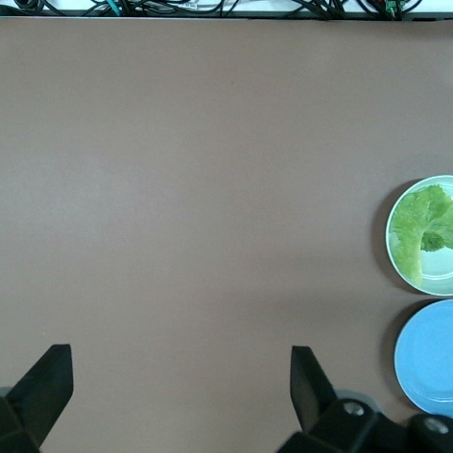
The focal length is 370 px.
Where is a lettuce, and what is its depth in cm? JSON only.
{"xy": [428, 220], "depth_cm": 60.6}
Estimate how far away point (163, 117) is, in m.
0.628
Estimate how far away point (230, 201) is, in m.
0.631
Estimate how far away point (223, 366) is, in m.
0.634
